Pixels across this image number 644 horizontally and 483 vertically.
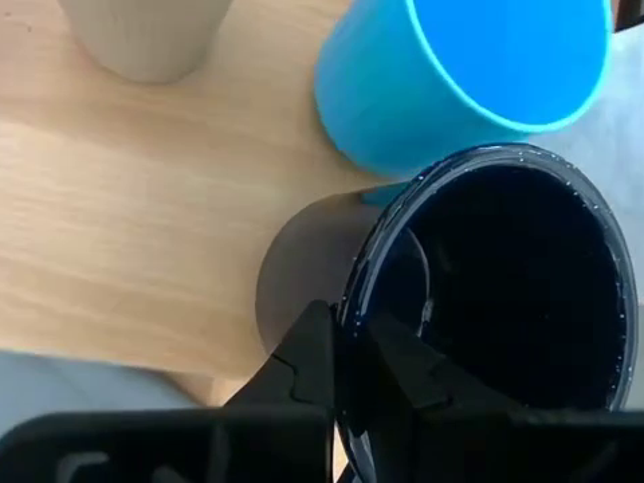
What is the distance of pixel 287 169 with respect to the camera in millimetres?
206

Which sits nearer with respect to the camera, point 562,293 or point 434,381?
point 434,381

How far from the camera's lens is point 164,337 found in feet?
0.588

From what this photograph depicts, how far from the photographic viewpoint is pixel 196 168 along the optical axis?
190 millimetres

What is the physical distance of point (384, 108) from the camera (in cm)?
14.9

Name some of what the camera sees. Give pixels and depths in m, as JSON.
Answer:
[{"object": "light blue mug", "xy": [462, 67], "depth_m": 0.179}]

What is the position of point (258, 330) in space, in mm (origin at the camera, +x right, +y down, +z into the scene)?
(-28, 40, 193)

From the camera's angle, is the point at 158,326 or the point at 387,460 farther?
the point at 158,326

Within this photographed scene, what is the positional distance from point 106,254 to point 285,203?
80mm

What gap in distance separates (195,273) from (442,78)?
0.407 feet

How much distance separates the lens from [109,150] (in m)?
0.177

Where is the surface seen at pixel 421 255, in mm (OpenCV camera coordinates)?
(44, 6, 195)

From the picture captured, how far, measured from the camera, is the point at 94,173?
174 mm

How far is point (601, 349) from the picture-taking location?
13.3 centimetres

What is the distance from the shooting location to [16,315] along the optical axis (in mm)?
160

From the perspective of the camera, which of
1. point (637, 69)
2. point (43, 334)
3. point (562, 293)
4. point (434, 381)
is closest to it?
point (434, 381)

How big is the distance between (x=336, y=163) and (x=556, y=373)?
130mm

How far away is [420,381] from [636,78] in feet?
0.616
